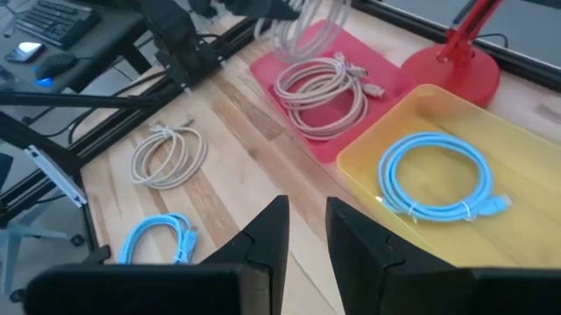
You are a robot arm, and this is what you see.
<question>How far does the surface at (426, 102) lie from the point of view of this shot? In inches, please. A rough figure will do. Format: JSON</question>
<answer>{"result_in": 17}</answer>
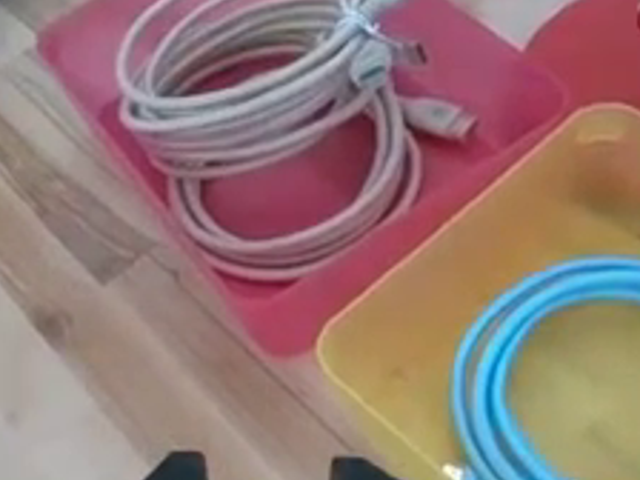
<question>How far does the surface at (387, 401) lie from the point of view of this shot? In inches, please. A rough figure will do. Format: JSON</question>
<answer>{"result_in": 17}</answer>
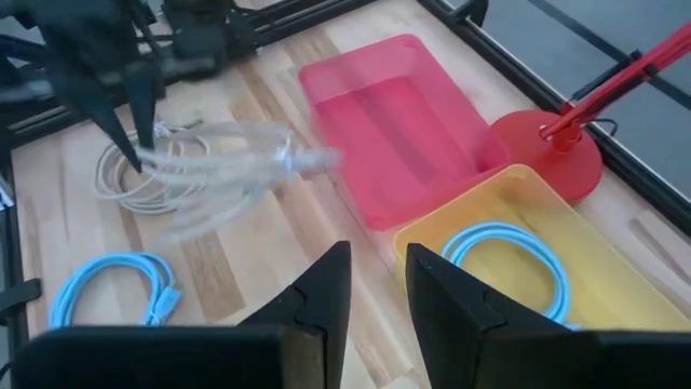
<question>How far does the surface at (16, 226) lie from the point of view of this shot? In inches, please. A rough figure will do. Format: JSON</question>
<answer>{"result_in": 19}</answer>
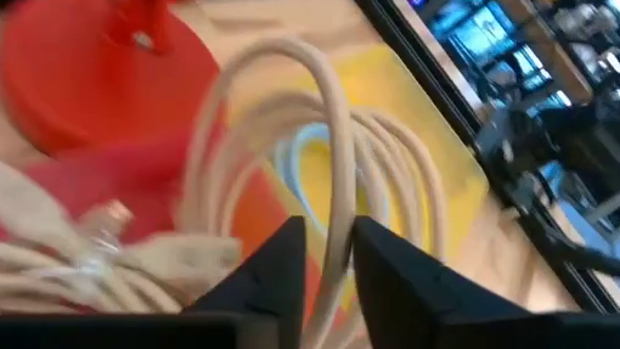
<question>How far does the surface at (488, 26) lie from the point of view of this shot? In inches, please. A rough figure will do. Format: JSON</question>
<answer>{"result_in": 105}</answer>
